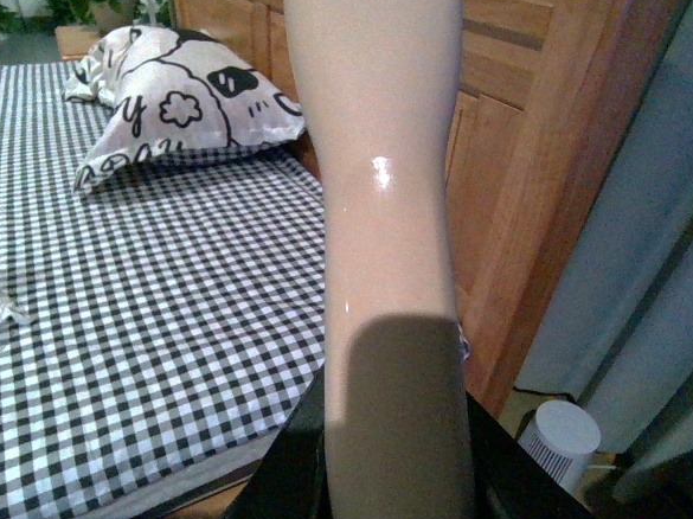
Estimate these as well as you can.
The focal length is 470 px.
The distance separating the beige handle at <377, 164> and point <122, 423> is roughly 17 inches.
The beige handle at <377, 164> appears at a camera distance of 3 inches.
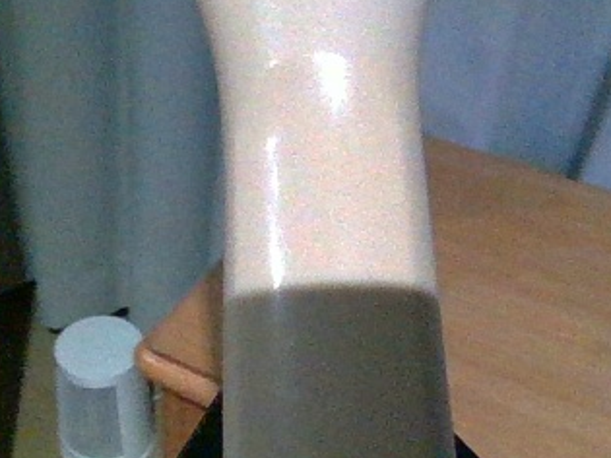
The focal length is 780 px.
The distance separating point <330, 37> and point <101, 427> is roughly 28 inches.
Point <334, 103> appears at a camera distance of 3 inches.
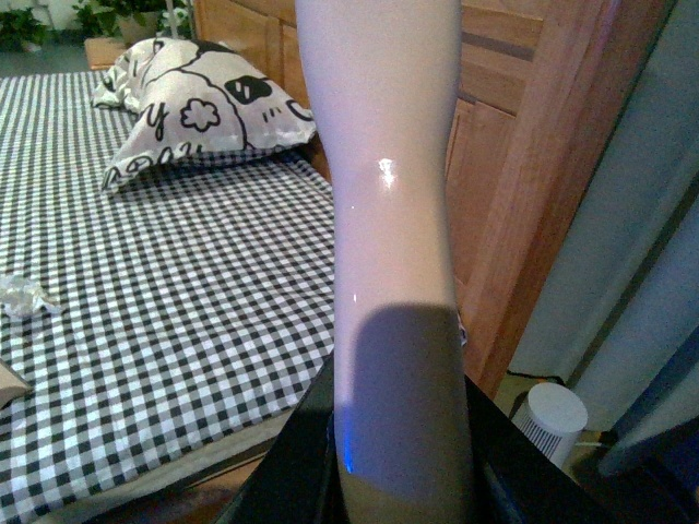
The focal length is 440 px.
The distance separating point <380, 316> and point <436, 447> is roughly 1 inch.
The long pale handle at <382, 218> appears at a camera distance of 3 inches.
